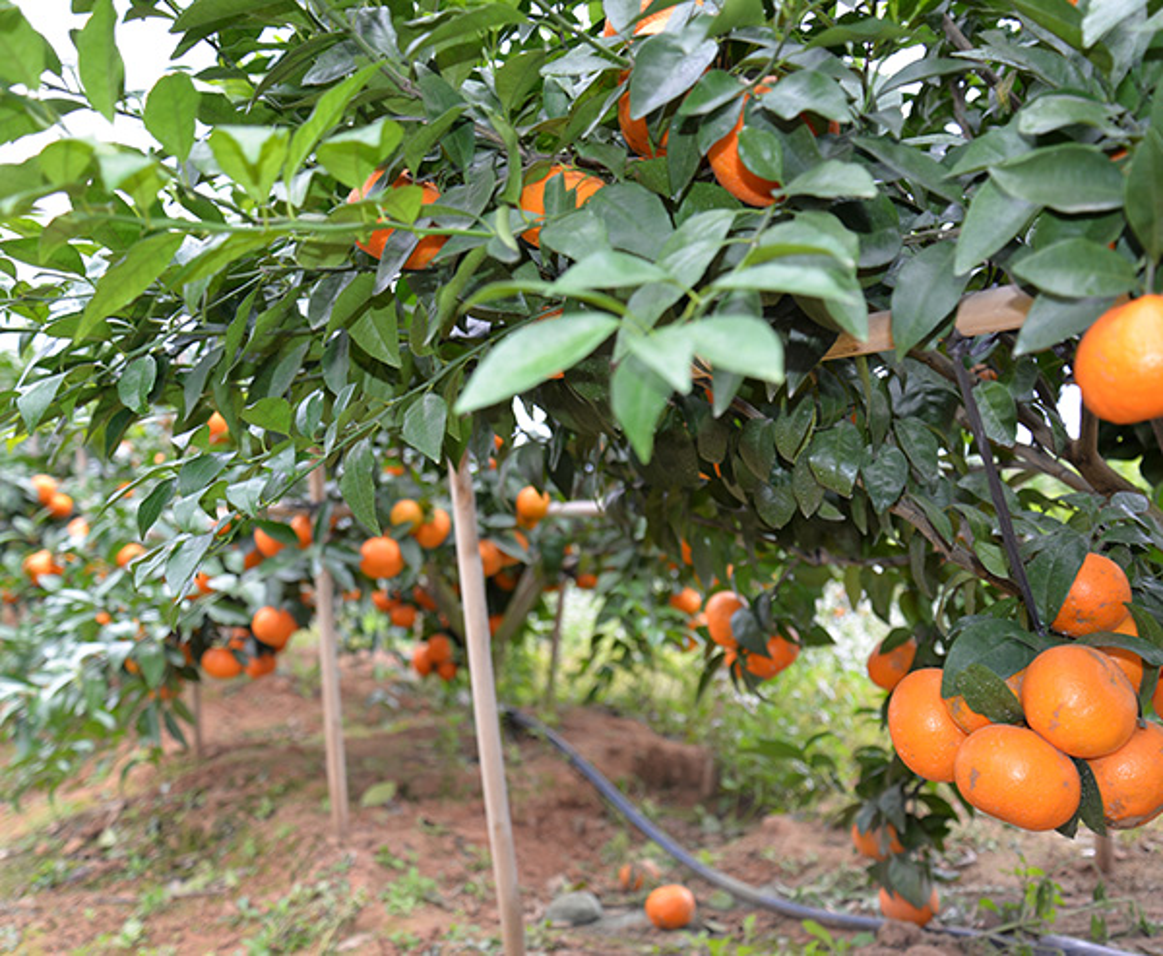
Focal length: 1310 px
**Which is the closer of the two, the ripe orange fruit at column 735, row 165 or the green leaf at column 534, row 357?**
green leaf

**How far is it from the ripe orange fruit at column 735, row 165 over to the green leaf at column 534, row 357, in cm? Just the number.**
27.3

